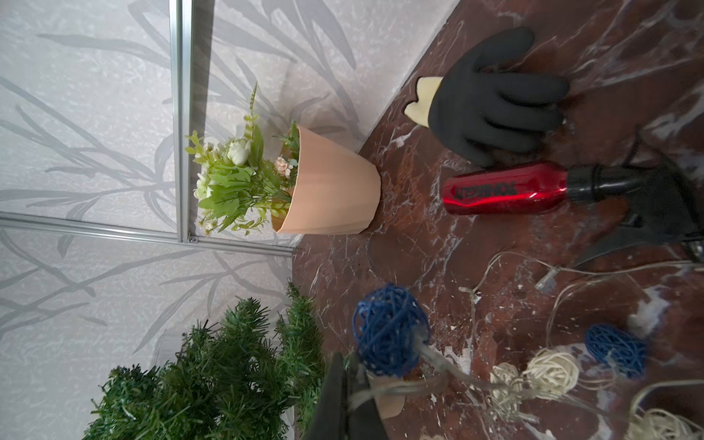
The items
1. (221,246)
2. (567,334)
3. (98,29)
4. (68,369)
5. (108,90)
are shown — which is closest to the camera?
(567,334)

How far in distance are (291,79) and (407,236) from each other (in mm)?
374

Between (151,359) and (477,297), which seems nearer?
(477,297)

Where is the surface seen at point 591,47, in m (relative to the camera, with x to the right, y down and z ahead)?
(0.234, -0.153, 0.233)

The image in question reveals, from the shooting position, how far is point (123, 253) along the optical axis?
79.0 centimetres

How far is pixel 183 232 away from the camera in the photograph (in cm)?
82.7

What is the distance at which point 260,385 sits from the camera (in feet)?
1.009

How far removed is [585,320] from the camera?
0.690ft

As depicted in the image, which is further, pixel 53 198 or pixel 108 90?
pixel 53 198

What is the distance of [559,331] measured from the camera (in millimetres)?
224

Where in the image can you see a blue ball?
(388,335)

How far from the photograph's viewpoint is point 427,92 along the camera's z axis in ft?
1.334

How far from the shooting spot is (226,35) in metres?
0.430

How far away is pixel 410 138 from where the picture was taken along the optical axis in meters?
0.448

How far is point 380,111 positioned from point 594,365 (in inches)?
20.91

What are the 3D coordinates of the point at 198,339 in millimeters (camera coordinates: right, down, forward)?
(-173, 131, 294)

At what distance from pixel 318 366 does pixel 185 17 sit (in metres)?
0.506

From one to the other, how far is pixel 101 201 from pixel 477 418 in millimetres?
978
